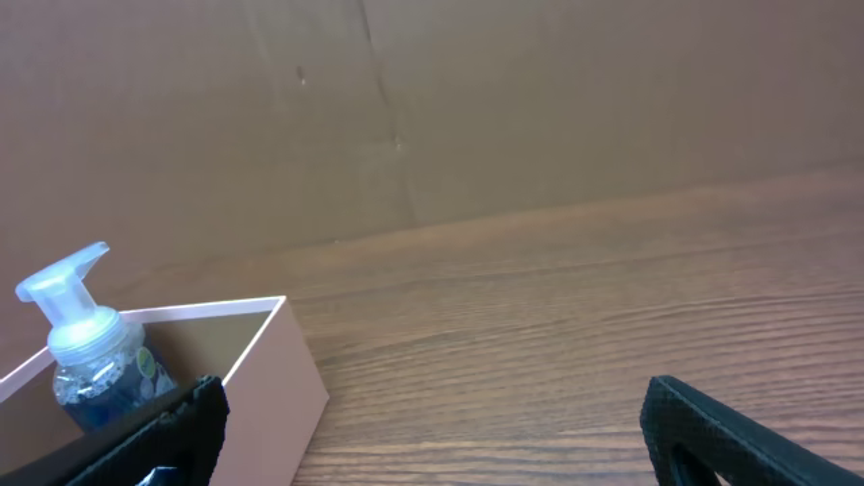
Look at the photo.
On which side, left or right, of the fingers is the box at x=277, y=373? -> left
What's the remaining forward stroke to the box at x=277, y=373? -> approximately 0.16 metres
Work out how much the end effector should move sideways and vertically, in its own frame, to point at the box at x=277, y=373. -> left 0.10 metres, down 0.13 metres
